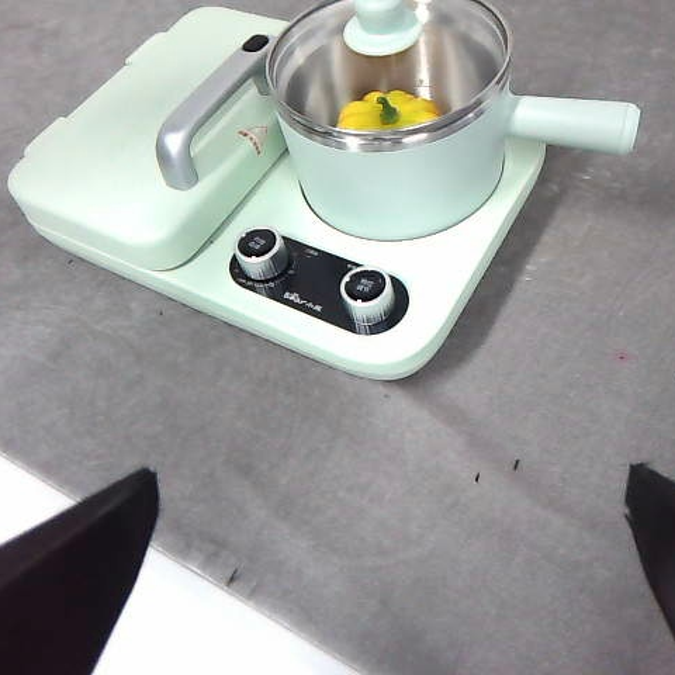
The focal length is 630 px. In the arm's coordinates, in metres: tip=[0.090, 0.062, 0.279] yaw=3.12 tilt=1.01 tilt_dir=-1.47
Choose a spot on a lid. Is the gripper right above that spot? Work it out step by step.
Lid: pixel (386, 42)
Spot straight below the gripper: below the image
Error right in the image ≈ -0.022 m
Error up in the image ≈ 0.322 m
Image right, in the arm's axes = (cos(yaw), sin(yaw)) = (cos(3.12), sin(3.12)) = (-1.000, 0.022)
Image up, in the arm's axes = (-sin(yaw), cos(yaw)) = (-0.022, -1.000)
Move = error right × image right + error up × image up = -0.022 × (-1.000, 0.022) + 0.322 × (-0.022, -1.000) = (0.015, -0.322) m
Target = tip + move = (0.090, 0.062) + (0.015, -0.322) = (0.105, -0.260) m
Distance to move = √(0.015² + (-0.322)²) = 0.322 m
Lined up (within 0.02 m)? 0.322 ≥ 0.02, so no
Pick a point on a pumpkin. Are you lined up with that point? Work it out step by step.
Pumpkin: pixel (383, 114)
Spot straight below the gripper: below the image
Error right in the image ≈ -0.033 m
Error up in the image ≈ 0.326 m
Image right, in the arm's axes = (cos(yaw), sin(yaw)) = (cos(3.12), sin(3.12)) = (-1.000, 0.022)
Image up, in the arm's axes = (-sin(yaw), cos(yaw)) = (-0.022, -1.000)
Move = error right × image right + error up × image up = -0.033 × (-1.000, 0.022) + 0.326 × (-0.022, -1.000) = (0.026, -0.327) m
Target = tip + move = (0.090, 0.062) + (0.026, -0.327) = (0.116, -0.265) m
Distance to move = √(0.026² + (-0.327)²) = 0.328 m
Lined up (within 0.02 m)? 0.328 ≥ 0.02, so no
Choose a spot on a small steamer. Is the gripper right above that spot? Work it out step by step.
Small steamer: pixel (401, 166)
Spot straight below the gripper: below the image
Error right in the image ≈ -0.020 m
Error up in the image ≈ 0.262 m
Image right, in the arm's axes = (cos(yaw), sin(yaw)) = (cos(3.12), sin(3.12)) = (-1.000, 0.022)
Image up, in the arm's axes = (-sin(yaw), cos(yaw)) = (-0.022, -1.000)
Move = error right × image right + error up × image up = -0.020 × (-1.000, 0.022) + 0.262 × (-0.022, -1.000) = (0.014, -0.262) m
Target = tip + move = (0.090, 0.062) + (0.014, -0.262) = (0.104, -0.200) m
Distance to move = √(0.014² + (-0.262)²) = 0.262 m
Lined up (within 0.02 m)? 0.262 ≥ 0.02, so no
